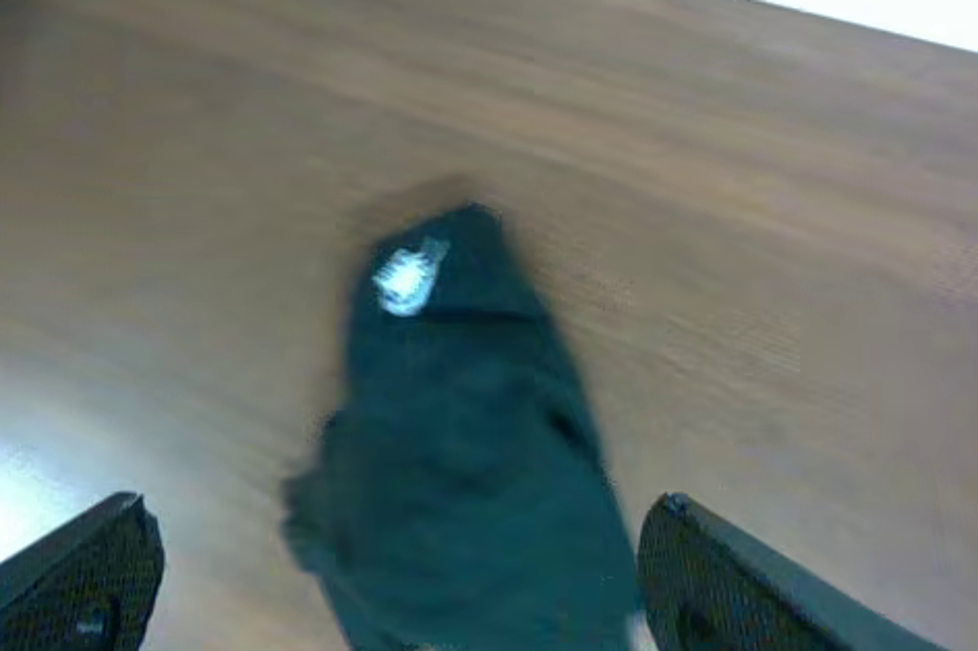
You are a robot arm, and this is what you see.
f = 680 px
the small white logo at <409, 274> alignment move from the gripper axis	Right by 0.006m; down by 0.083m
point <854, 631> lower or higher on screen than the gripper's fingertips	Lower
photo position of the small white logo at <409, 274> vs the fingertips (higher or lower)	Higher
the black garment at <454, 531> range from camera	0.335m
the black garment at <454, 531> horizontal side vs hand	Right
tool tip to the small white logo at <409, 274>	0.291m
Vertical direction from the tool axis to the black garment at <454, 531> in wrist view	Down
